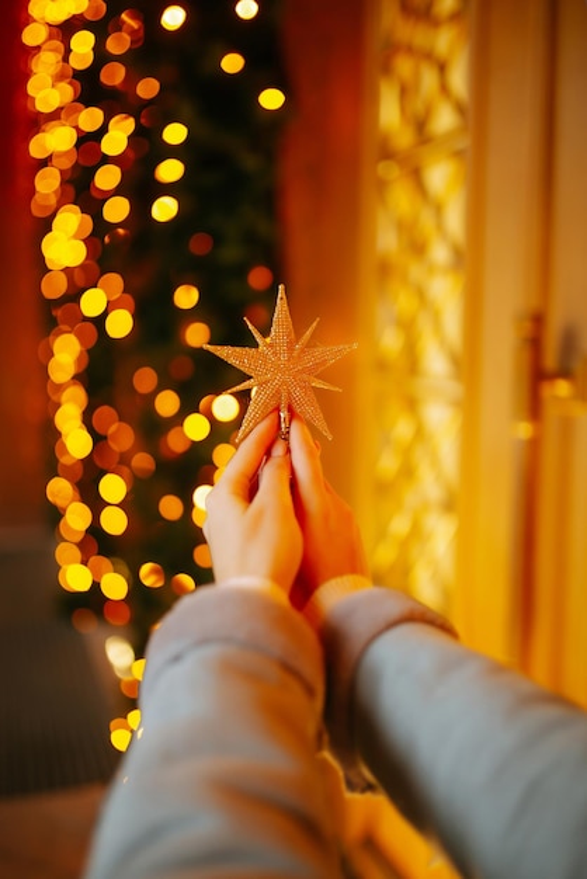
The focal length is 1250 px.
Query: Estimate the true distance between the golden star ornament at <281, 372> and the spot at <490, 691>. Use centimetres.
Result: roughly 43.5 cm
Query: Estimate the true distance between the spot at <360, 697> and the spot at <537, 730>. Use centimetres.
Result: roughly 16.6 cm
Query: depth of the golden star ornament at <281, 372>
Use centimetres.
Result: roughly 126.7 cm
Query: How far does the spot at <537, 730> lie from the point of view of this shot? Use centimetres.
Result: roughly 91.7 cm
